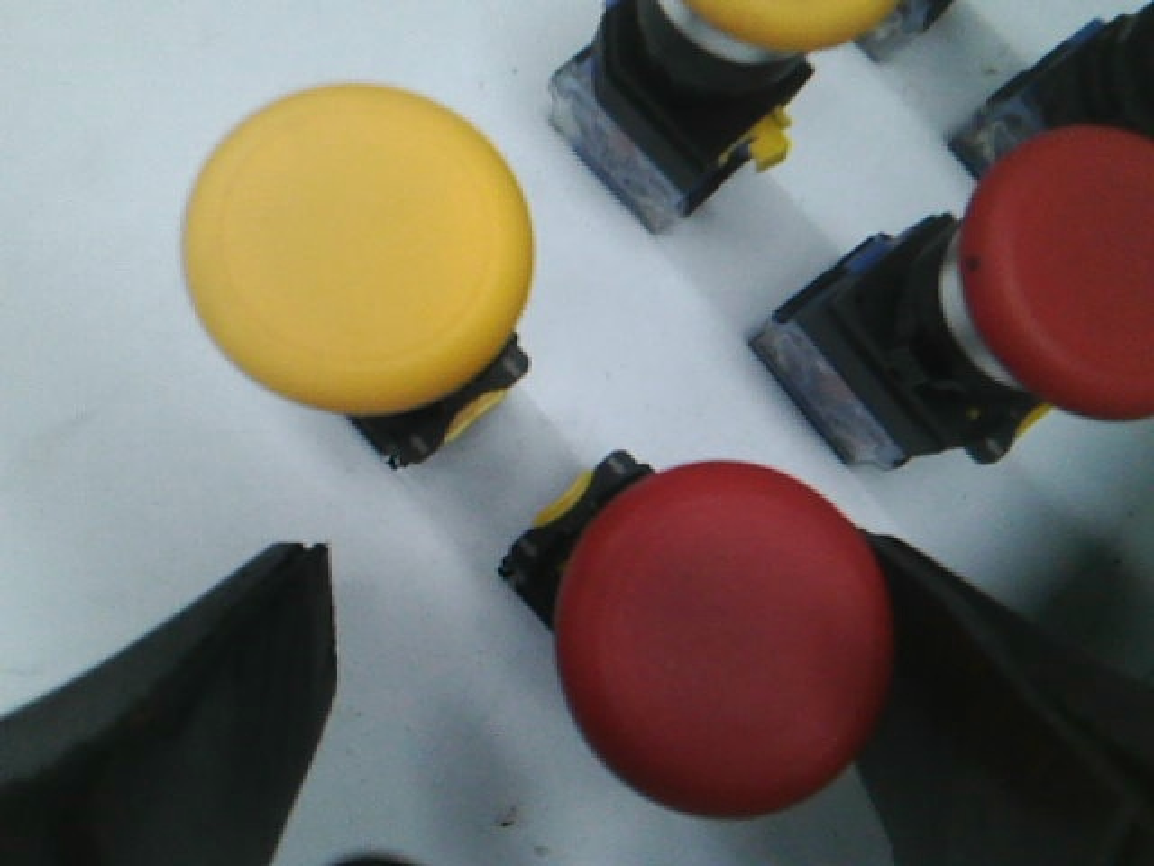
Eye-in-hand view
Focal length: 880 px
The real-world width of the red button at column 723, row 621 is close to 3.7 cm.
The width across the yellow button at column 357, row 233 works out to 3.7 cm.
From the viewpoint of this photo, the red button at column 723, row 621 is 9.6 cm away.
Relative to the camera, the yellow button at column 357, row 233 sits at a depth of 9.7 cm.
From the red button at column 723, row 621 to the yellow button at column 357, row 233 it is 5.8 cm.
